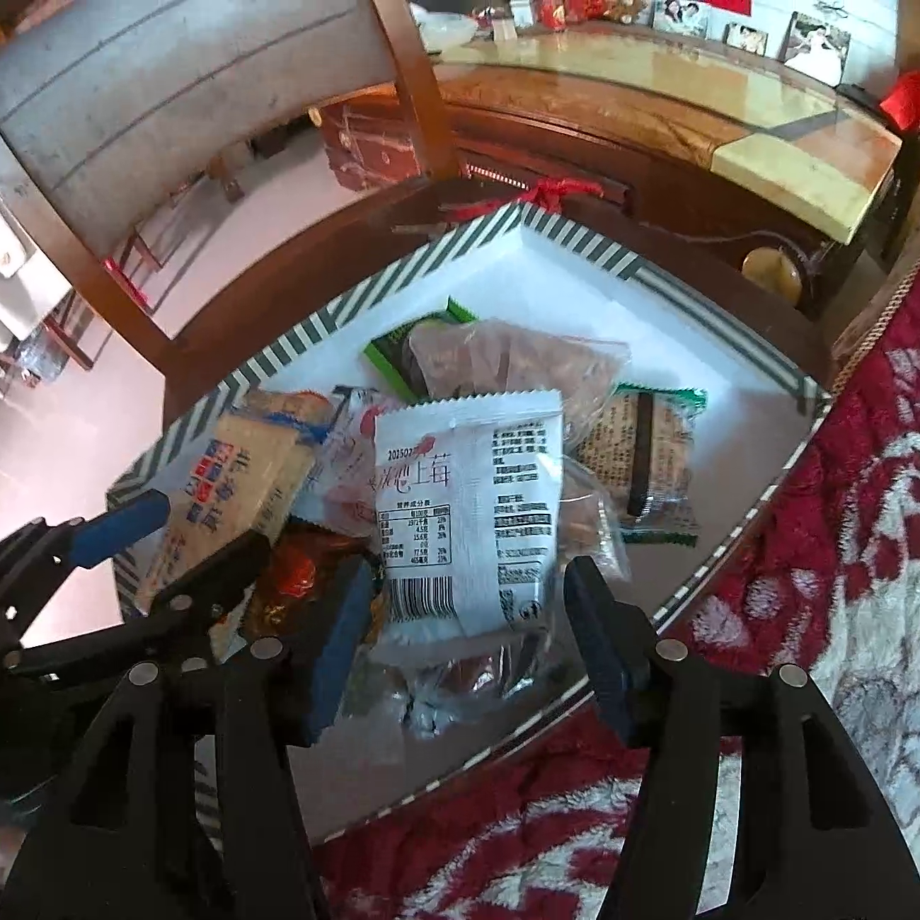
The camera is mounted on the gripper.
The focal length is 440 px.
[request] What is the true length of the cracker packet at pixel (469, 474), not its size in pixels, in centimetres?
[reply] Roughly 8.0 centimetres.
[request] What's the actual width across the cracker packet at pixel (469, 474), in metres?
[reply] Roughly 0.052 metres.
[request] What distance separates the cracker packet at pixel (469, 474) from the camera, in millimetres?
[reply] Roughly 125 millimetres.
